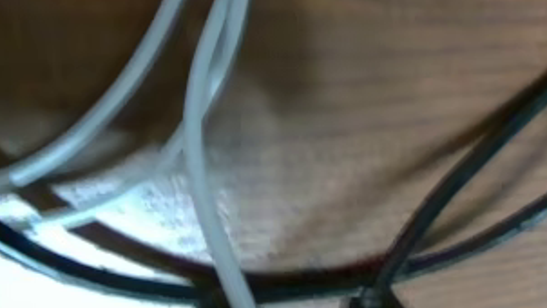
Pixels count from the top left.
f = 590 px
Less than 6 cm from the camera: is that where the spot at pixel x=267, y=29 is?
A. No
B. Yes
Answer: A
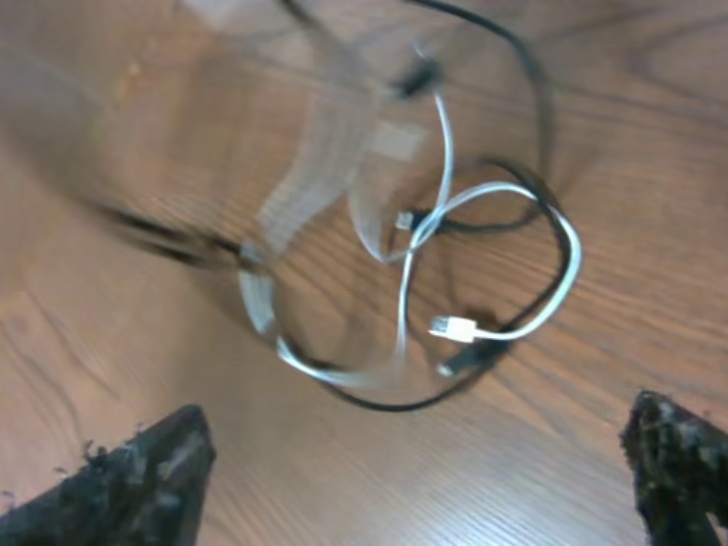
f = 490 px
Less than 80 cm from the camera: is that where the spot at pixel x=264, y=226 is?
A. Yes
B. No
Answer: A
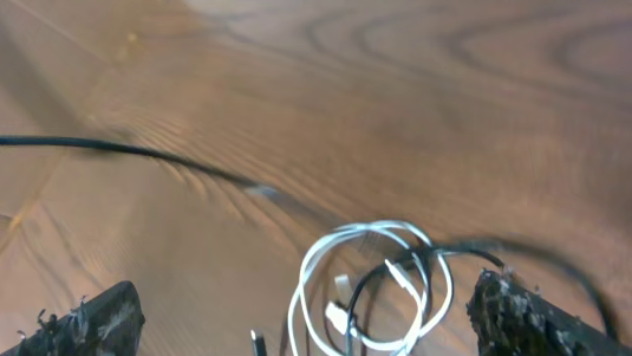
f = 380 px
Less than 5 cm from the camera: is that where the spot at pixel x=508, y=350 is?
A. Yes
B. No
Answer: B
